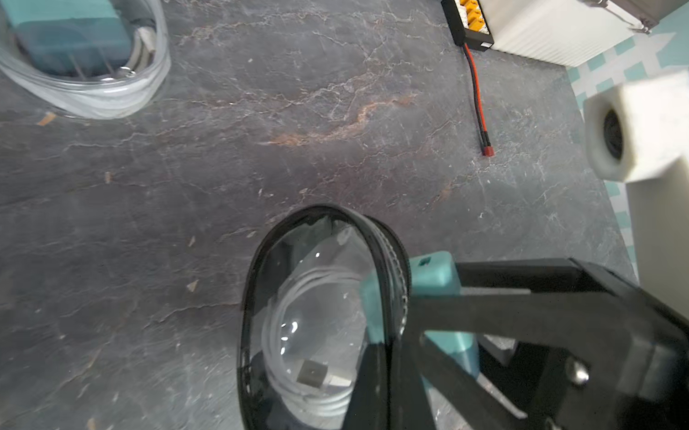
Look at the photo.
**Question:** What's the range from the camera to the spot at pixel x=620, y=134? Write numbers in words.
**Answer:** Nine centimetres

**Question:** What's the z-distance of the spot at pixel x=680, y=119 from the camera? Write numbers in words.
**Answer:** Eight centimetres

**Question:** Is the spot at pixel x=418, y=413 less than 9 centimetres from the camera? Reply YES or NO.
**Answer:** YES

**Question:** distance from camera to the spot at pixel x=256, y=32? Write numbers in words.
**Answer:** Twenty-five centimetres

**Question:** What's the distance between the spot at pixel x=418, y=413 and the spot at pixel x=256, y=32? Write numbers in words.
**Answer:** Twenty-seven centimetres

